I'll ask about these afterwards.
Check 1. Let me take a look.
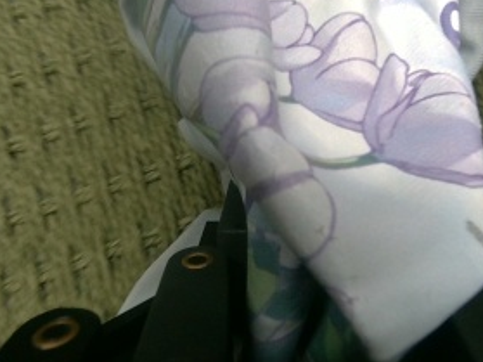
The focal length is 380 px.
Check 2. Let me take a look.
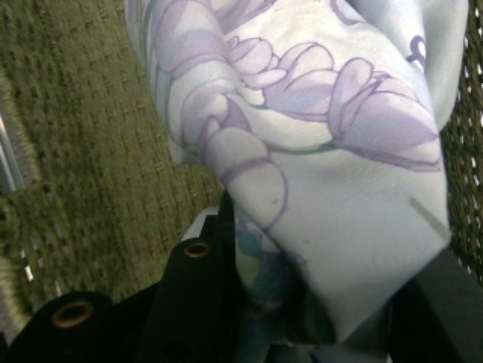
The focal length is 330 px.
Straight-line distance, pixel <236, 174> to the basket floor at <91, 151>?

223 millimeters

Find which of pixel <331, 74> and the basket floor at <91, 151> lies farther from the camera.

The basket floor at <91, 151>

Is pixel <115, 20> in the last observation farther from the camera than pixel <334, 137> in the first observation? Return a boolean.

True

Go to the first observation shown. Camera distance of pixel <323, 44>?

64 millimeters

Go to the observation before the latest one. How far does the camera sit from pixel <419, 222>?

59 millimeters

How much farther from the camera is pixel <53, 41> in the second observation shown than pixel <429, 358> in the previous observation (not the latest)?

182 millimeters

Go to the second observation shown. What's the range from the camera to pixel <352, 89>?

63 millimeters

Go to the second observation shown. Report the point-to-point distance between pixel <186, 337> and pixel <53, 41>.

266 millimeters

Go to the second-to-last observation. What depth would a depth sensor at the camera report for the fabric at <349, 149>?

61 millimeters

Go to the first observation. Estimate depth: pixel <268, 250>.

67 millimeters

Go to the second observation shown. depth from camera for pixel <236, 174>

65 millimeters

